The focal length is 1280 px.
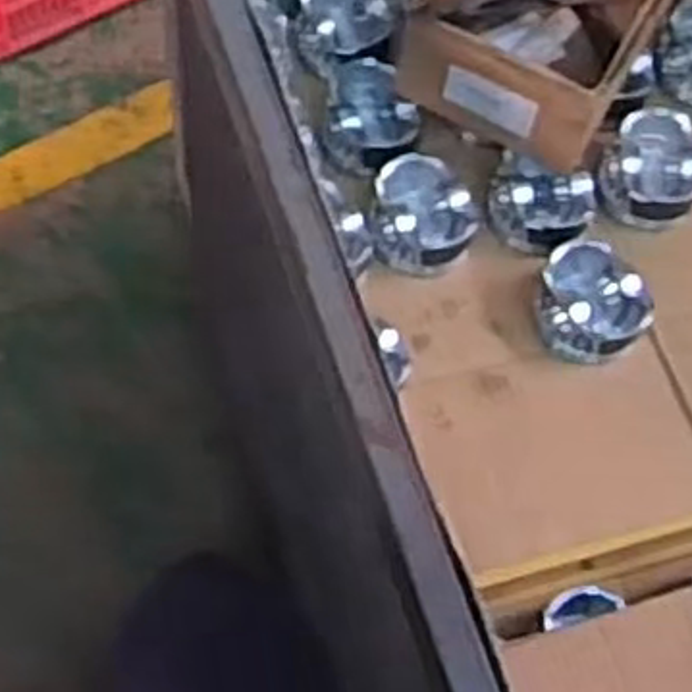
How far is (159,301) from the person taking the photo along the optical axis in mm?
1437

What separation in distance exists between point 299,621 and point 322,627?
0.058 m

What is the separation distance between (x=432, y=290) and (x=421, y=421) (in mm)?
101

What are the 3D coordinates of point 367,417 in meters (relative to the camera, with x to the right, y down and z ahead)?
(0.009, 0.034, 0.607)

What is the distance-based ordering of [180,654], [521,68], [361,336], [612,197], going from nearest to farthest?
[361,336], [180,654], [521,68], [612,197]

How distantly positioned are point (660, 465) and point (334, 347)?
1.242 ft

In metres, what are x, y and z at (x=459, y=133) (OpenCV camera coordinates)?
(0.088, -0.167, 1.023)

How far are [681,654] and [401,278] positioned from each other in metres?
0.322

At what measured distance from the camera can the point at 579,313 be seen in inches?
36.24

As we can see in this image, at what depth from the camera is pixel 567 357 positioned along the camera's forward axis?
966mm

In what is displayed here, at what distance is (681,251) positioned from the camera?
41.08 inches

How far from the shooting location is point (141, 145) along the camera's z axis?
1424mm

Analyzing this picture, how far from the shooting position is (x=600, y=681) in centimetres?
84.9

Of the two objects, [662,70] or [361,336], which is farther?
[662,70]

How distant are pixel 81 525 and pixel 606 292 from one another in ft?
1.894

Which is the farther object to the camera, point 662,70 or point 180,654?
point 662,70

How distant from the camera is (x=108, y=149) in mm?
1421

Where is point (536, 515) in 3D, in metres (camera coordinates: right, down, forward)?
(0.130, 0.117, 0.896)

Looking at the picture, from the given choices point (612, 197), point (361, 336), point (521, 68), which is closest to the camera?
point (361, 336)

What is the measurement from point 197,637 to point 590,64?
1.701 ft

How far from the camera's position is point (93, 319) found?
1253 millimetres

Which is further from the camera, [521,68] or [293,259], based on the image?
[521,68]

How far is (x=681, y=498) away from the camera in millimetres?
901
